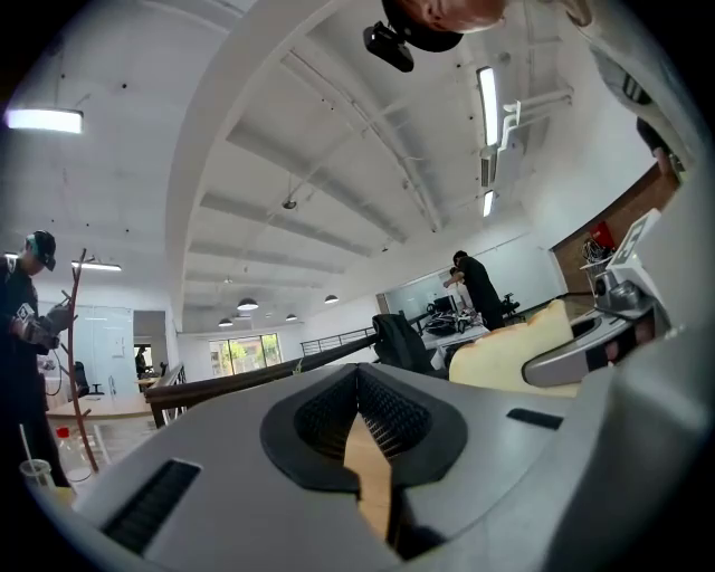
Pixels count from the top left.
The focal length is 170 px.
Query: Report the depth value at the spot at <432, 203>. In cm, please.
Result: 376.7 centimetres.
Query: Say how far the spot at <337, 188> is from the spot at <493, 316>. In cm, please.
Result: 326.1 centimetres.
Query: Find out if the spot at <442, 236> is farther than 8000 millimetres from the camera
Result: No.
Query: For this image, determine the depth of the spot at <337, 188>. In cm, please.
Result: 298.9 centimetres.
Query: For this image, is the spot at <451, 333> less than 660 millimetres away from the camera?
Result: No.
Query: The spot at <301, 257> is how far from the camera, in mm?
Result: 5264 millimetres.
